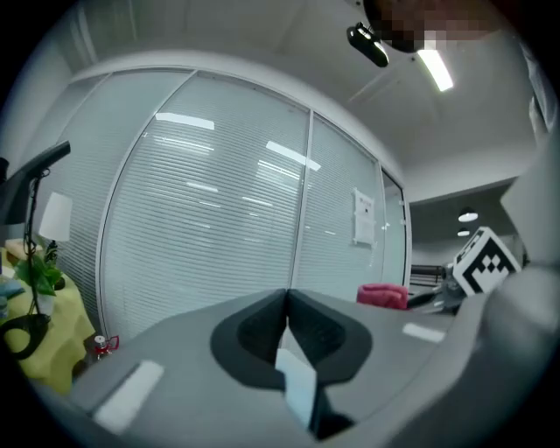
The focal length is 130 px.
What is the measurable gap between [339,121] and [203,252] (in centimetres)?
187.4

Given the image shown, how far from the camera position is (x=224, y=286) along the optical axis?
2.150 ft

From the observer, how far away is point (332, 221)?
1030mm

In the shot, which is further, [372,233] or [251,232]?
[372,233]

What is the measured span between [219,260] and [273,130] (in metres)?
0.974

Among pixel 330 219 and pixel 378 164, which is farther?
pixel 378 164

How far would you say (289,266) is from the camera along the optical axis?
82.9 cm

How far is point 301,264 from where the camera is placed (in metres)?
0.866

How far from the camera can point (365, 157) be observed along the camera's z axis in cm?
143.0

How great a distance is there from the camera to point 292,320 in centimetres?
9.3

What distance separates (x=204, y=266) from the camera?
0.627 m

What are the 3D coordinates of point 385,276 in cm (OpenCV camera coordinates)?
(138.5, 72.0, 143.0)

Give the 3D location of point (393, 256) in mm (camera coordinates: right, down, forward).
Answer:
(1691, 511, 1624)

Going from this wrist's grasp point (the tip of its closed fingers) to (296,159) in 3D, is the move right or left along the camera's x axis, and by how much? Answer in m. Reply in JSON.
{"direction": "right", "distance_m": 0.100}

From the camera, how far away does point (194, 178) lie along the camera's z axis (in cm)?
64.5

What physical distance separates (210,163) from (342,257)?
119.2 cm

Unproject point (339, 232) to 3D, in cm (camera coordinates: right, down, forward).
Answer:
(47.7, 7.6, 104.9)

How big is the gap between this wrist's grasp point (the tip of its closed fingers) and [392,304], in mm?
165

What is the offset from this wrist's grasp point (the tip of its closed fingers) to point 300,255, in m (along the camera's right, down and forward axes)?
(0.118, 0.162, 0.762)

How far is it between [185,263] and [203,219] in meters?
0.258

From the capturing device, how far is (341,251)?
1.044 metres

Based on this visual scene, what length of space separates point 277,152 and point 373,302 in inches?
38.24

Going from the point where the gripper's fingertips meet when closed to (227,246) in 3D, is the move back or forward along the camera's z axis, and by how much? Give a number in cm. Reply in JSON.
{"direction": "forward", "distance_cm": 57.9}

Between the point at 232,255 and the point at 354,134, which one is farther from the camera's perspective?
the point at 354,134

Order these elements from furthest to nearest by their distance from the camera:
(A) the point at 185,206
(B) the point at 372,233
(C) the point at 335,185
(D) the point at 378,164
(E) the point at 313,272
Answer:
1. (D) the point at 378,164
2. (B) the point at 372,233
3. (C) the point at 335,185
4. (E) the point at 313,272
5. (A) the point at 185,206

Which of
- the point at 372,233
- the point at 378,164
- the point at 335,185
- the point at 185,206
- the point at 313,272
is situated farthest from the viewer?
the point at 378,164

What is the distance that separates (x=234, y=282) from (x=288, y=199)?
610 millimetres
